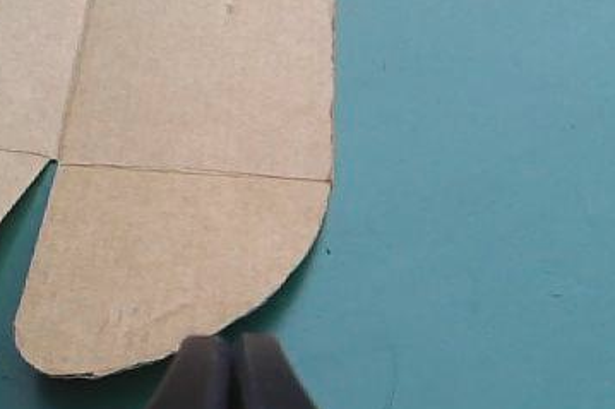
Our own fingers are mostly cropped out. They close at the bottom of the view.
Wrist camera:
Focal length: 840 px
1. Check: the teal-green cover at (531,144) lies to the left of the end effector? Answer yes or no.
no
2. What is the projected distance from the fingertips to the teal-green cover at (531,144) along the approach direction in centimeters?
17.0 cm
